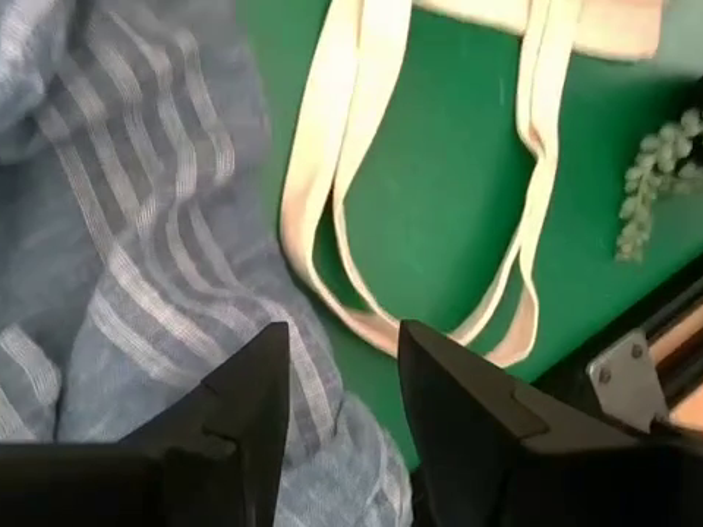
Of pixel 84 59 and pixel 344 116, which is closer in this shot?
pixel 84 59

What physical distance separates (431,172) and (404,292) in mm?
70

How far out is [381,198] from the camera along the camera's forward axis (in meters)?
0.266

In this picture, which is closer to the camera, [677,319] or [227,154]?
[227,154]

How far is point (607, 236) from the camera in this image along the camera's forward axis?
0.334 meters

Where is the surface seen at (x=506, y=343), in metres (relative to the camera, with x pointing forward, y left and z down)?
(0.276, -0.086, 0.045)

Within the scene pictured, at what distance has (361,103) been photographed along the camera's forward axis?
0.248 m

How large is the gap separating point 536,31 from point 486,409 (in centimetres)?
28.8

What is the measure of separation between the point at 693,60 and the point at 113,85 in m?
0.378

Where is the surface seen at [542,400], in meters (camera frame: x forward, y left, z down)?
(0.069, -0.027, 0.019)

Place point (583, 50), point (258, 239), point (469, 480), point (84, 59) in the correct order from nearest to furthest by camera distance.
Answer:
point (469, 480), point (84, 59), point (258, 239), point (583, 50)

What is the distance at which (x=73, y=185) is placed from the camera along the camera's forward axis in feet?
0.616

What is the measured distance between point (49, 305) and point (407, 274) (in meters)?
0.182

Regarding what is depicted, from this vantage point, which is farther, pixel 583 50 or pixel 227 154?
pixel 583 50

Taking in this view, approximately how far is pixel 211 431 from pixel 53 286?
165 mm

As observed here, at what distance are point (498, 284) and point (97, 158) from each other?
0.221 m

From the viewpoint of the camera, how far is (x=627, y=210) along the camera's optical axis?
334mm

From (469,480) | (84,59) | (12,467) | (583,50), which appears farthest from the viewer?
(583,50)

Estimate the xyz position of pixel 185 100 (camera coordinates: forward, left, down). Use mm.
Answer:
(204, 74, -73)

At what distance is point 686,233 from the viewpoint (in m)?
0.362

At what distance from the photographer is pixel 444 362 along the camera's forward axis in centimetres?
8.7

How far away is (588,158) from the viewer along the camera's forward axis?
32.1 cm

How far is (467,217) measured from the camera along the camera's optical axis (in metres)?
0.290
